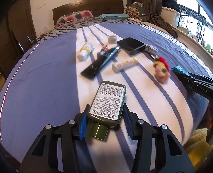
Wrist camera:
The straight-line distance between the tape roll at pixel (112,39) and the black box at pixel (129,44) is 2.9 inches.
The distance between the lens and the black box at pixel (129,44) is 8.8 inches.
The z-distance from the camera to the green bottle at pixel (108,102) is 4.0 inches.
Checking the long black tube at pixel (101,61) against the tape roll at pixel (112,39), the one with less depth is the long black tube.
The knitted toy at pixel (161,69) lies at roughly 5.7 inches from the camera.
